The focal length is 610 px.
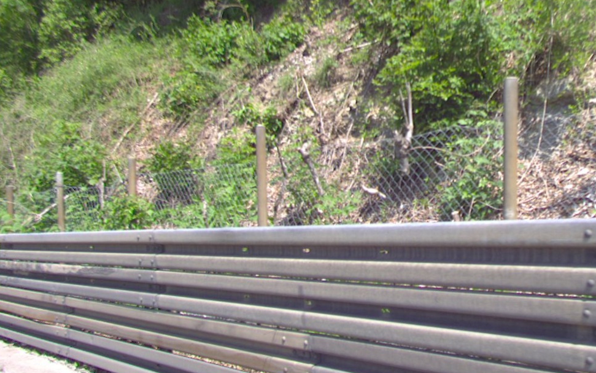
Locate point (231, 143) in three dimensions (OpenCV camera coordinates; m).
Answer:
(-0.96, -0.62, 9.58)

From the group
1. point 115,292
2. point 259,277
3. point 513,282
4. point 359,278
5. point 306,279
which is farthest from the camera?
point 115,292

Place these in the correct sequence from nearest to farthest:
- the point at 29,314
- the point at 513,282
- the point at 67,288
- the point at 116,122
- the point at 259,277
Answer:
1. the point at 513,282
2. the point at 259,277
3. the point at 67,288
4. the point at 29,314
5. the point at 116,122

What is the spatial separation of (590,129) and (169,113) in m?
9.41

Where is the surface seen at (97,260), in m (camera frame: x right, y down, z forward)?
(-1.79, 0.67, 5.99)

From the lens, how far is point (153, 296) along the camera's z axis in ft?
17.0

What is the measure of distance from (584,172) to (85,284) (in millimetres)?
4964

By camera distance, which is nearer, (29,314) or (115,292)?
(115,292)

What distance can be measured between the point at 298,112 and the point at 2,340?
5.08 meters

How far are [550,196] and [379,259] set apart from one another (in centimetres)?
304

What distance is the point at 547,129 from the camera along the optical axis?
20.6 feet

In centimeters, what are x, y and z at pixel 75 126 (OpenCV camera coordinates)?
(-541, -142, 1663)

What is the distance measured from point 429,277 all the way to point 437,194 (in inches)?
153

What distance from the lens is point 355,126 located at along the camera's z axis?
8.60m

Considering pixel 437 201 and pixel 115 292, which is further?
pixel 437 201

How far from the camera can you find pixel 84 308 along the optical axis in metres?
6.28

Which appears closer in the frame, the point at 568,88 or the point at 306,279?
the point at 306,279

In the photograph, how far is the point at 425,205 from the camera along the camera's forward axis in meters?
6.36

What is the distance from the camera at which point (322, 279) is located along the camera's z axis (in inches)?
141

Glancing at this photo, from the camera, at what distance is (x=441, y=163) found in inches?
242

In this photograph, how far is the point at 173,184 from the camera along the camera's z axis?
34.0ft

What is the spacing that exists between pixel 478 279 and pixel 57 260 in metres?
5.33

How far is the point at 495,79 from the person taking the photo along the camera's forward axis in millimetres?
3272
